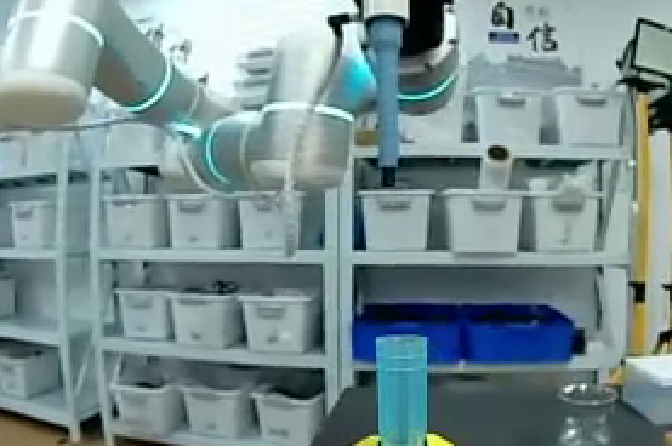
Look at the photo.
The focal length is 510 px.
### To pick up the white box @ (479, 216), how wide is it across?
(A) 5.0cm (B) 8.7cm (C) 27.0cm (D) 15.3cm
(C) 27.0cm

